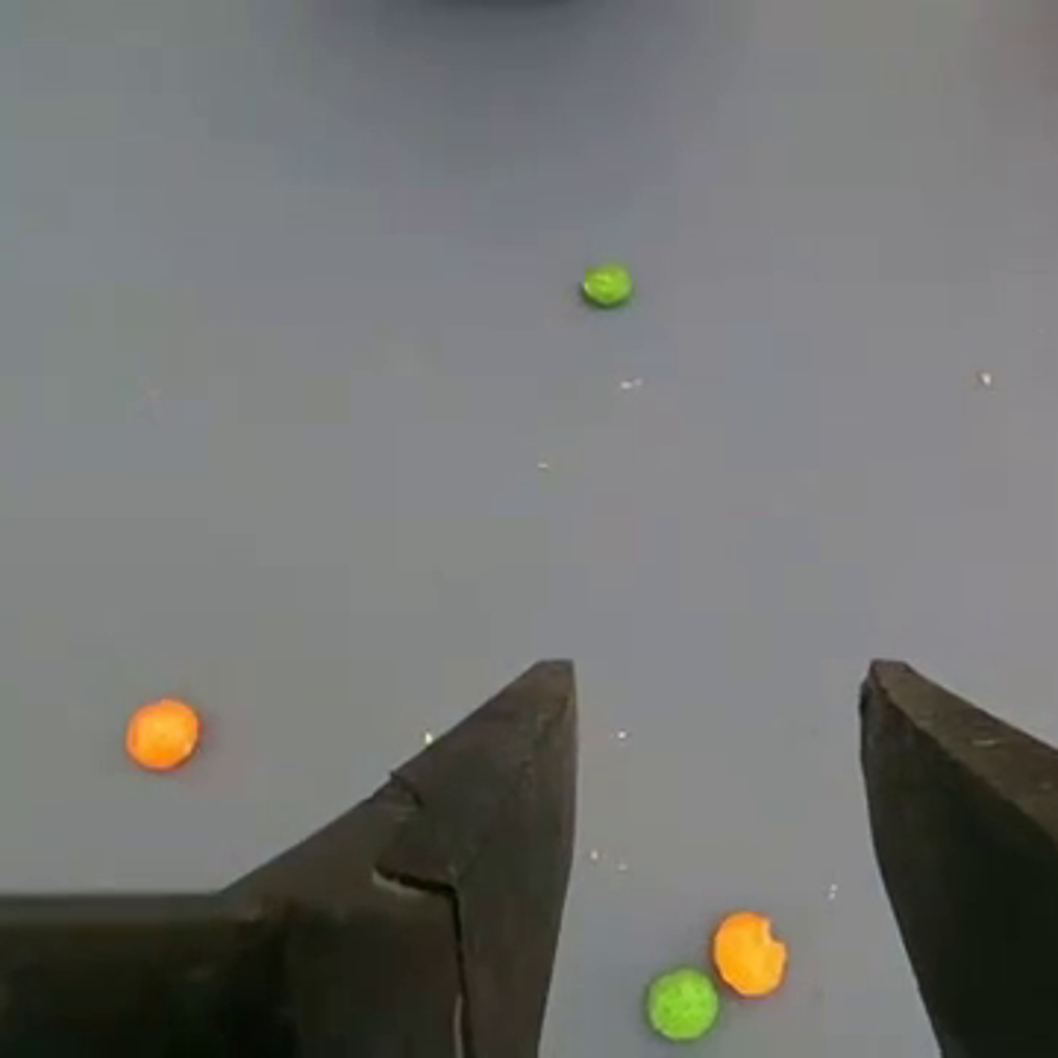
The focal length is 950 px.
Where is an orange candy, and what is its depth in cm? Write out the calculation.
Location: (745, 950)
Endpoints: (720, 925), (778, 983)
Apparent size = √((778 - 720)² + (983 - 925)²) = 82 px
Actual size ≈ 1.7 cm
Distance from the camera = focal length · actual size / apparent size = 950 · 1.7 / 82 = 19.7 cm
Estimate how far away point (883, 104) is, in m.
0.341
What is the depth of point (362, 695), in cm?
21.7
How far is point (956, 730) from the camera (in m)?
0.086
